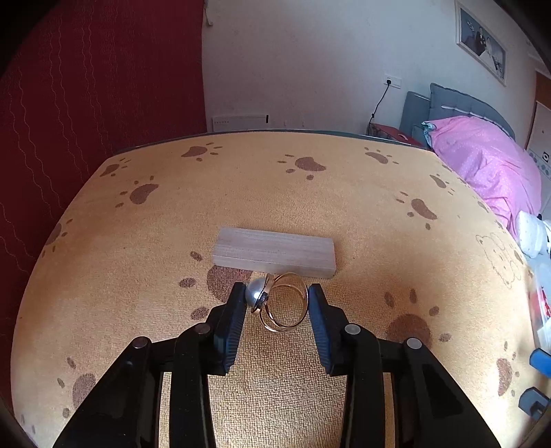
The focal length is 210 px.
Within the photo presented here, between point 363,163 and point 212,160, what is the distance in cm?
22.5

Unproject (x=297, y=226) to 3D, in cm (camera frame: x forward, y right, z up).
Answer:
(19.2, 1.9, 0.8)

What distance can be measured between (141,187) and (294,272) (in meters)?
0.22

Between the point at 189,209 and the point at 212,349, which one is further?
the point at 189,209

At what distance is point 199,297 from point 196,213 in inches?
3.62

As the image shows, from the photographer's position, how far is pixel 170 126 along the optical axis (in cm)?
67.8

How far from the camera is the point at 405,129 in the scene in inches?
52.34

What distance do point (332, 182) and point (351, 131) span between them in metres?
1.48

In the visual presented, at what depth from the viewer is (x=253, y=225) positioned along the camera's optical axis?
0.19m

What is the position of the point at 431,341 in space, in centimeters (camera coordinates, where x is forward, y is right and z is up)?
(11.5, 12.0, -8.3)

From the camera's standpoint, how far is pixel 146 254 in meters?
0.16

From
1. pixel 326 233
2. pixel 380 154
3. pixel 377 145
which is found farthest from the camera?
pixel 377 145

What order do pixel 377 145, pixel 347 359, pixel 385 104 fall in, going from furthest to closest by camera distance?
pixel 385 104 > pixel 377 145 > pixel 347 359

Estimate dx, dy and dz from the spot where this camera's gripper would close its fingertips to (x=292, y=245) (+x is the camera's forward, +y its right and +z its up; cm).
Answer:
(2.7, 1.3, 2.7)

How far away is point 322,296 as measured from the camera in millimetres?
104

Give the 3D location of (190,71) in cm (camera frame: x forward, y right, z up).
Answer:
(81.8, -45.8, 87.5)

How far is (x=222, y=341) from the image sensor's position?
0.07 metres

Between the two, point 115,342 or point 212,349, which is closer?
point 212,349

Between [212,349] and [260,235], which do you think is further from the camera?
[260,235]

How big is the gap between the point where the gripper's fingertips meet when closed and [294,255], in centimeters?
3.2

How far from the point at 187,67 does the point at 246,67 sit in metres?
0.47

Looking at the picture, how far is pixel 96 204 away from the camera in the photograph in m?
0.21

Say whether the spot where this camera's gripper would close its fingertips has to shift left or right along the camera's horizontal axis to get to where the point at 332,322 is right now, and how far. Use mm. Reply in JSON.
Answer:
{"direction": "right", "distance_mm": 25}

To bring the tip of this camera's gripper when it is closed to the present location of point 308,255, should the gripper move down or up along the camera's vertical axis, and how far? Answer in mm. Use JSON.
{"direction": "up", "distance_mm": 20}

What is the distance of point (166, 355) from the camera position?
0.223 feet

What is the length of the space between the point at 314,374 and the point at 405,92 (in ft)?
6.28

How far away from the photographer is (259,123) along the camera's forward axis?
4.524 ft
